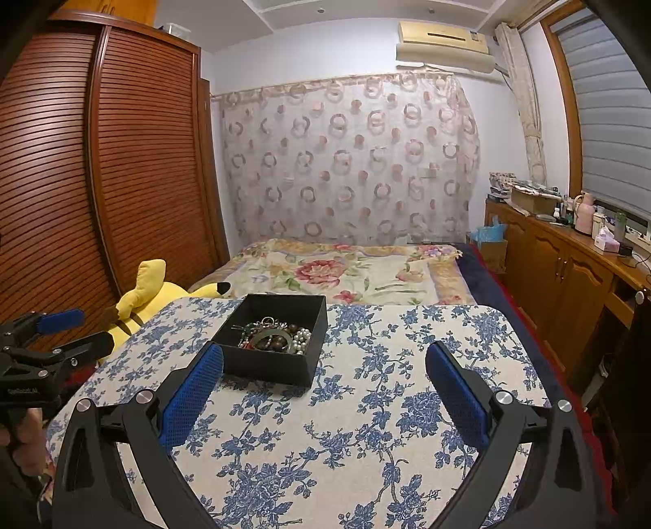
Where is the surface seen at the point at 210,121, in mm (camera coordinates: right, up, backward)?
(-1073, 1444, -1863)

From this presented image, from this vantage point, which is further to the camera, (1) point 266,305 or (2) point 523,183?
(2) point 523,183

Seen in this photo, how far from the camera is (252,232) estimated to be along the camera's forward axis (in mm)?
2372

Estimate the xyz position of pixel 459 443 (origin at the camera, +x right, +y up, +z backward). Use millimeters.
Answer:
(137, -170, -183)

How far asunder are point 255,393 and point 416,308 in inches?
11.37

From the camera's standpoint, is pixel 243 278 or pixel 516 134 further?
pixel 516 134

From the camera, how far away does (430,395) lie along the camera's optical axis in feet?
0.816

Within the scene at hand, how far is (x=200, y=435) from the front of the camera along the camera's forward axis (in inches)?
8.47

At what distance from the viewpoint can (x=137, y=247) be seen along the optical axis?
840 millimetres

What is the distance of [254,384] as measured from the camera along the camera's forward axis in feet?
0.955

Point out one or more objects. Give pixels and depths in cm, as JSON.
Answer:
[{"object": "wardrobe", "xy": [121, 171], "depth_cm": 69.8}]

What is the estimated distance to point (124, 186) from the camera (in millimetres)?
725

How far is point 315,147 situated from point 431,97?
1.120 m

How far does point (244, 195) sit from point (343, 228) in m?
0.993

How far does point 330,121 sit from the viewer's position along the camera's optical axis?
6.033 ft

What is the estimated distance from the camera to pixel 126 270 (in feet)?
2.553

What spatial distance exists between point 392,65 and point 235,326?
2315 millimetres
